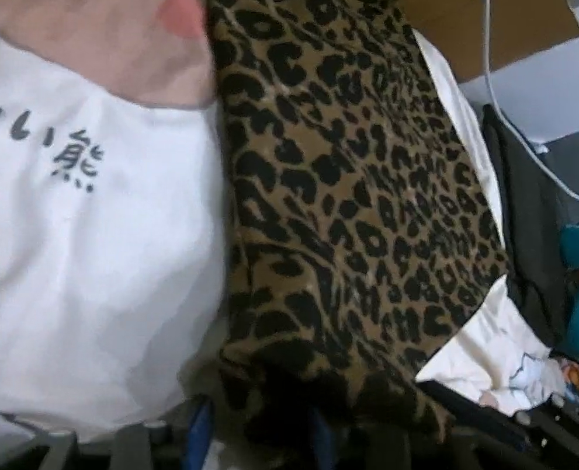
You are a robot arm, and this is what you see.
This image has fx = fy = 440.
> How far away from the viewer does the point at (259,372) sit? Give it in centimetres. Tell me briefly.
The point at (259,372) appears at a camera distance of 12.9 centimetres.
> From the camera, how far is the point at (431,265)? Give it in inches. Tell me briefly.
The point at (431,265) has a depth from the camera of 10.3 inches.
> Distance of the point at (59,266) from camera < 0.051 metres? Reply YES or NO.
NO
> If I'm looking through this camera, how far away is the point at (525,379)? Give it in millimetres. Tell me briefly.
Seen from the camera, the point at (525,379) lies at a depth of 365 millimetres.
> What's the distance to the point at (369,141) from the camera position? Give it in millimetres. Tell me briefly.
The range from the camera to the point at (369,141) is 248 millimetres.
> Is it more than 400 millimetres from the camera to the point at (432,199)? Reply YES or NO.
NO
